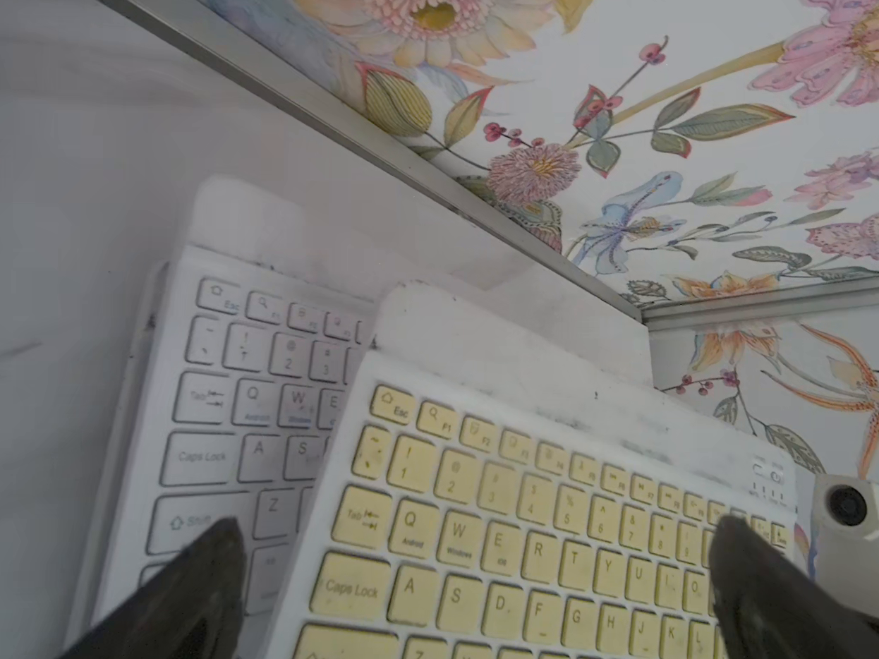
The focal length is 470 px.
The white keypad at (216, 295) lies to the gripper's left.
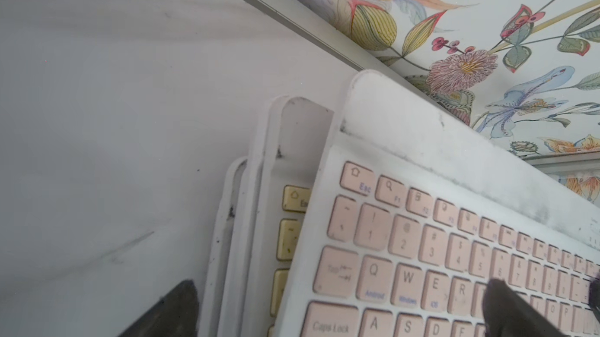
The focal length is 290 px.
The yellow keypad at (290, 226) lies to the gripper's left.
